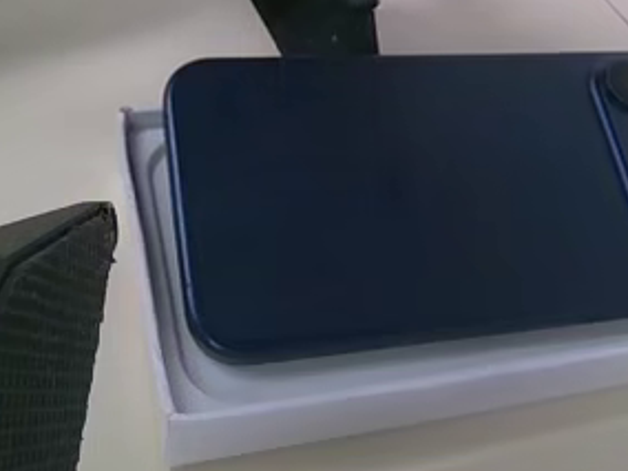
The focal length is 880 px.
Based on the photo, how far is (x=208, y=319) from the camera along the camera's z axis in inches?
7.14

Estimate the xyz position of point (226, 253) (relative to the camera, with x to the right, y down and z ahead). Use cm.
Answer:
(-1.8, 0.4, 18.7)

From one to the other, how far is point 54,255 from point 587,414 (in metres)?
0.165

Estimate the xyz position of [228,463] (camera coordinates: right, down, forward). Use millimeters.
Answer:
(-19, 50, 196)

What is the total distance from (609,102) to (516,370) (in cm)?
7.4

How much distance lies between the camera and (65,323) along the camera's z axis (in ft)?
0.284

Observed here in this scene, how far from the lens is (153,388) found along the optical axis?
20.2 centimetres

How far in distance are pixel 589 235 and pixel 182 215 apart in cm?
9.5

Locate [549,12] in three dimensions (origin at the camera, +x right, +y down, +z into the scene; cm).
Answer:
(9.1, -8.6, 32.9)

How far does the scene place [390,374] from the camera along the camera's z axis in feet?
0.635

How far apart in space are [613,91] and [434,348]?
8.2 cm

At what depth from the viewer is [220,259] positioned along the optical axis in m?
0.186

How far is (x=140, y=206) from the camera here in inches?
8.12

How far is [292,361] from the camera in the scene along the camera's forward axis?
0.189m

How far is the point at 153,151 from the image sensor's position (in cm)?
21.3

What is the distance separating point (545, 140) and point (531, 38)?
4.63 inches

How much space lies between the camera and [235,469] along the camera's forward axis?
19.6 cm
